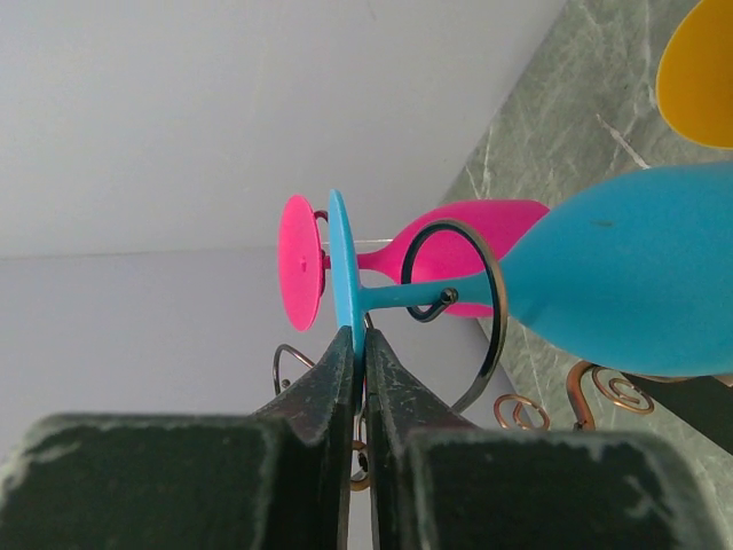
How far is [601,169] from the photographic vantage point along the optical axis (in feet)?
1.47

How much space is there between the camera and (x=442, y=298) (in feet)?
0.49

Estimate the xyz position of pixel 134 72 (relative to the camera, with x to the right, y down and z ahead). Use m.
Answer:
(-0.201, -0.178, 0.386)

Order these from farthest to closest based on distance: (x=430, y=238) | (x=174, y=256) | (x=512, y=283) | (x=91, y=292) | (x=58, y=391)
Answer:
(x=174, y=256) → (x=91, y=292) → (x=58, y=391) → (x=430, y=238) → (x=512, y=283)

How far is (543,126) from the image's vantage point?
1.665 feet

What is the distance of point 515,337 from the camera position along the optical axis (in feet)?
1.84

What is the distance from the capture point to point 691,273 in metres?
0.13

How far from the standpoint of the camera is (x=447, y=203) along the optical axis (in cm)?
66.7

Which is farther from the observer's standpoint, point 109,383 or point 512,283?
point 109,383

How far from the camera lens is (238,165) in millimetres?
502

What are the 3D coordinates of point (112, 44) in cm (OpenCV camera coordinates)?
(-20.7, -19.1, 36.3)

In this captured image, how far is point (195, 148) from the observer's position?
465 millimetres

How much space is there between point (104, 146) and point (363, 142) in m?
0.28

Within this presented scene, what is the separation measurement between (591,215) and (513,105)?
0.45m

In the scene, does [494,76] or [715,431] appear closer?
[715,431]

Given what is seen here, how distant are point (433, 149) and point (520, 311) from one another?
471 mm

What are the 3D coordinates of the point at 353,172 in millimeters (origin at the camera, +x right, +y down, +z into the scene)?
(-15, -135, 573)

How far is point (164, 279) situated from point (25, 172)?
0.17 metres

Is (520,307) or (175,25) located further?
(175,25)

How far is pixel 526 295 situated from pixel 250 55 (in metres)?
0.37

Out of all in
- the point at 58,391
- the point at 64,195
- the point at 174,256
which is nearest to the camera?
the point at 58,391

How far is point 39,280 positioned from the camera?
19.09 inches

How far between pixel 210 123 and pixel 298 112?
0.09 m
